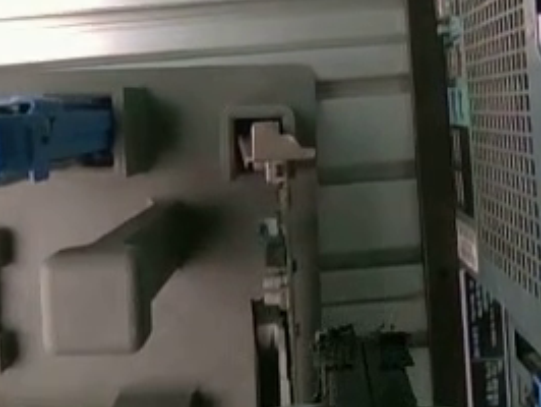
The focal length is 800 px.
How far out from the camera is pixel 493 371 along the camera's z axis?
362 millimetres

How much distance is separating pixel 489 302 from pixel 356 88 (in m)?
0.113

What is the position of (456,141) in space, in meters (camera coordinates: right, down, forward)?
(0.080, -0.027, 0.338)

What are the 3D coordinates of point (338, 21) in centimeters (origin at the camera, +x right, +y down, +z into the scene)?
(3.2, -8.4, 36.2)

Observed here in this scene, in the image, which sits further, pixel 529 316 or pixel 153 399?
pixel 153 399

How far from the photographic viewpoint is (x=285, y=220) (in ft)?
1.004

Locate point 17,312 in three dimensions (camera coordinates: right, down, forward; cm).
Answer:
(-11.5, 4.9, 38.0)

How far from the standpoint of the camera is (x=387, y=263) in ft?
1.230

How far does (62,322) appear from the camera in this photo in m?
0.234

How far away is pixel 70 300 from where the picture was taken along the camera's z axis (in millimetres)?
233

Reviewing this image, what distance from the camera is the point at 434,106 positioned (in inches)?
13.70

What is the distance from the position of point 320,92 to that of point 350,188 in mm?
46

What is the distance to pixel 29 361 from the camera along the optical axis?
15.03 inches

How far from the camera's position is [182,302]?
1.234ft

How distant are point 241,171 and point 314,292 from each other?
7.0 centimetres

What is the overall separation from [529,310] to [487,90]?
0.256 feet

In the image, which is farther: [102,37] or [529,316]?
[102,37]

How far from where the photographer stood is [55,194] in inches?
14.68

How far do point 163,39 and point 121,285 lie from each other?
6.62 inches

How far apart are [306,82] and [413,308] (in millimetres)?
117
